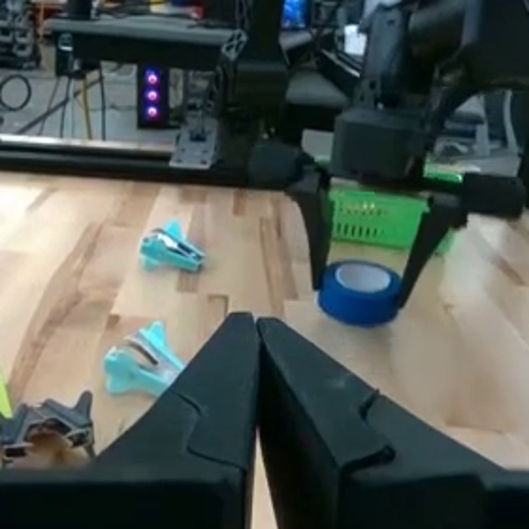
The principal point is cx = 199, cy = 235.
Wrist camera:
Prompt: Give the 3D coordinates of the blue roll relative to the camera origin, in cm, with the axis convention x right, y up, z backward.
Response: 11.8, -4.4, -45.4

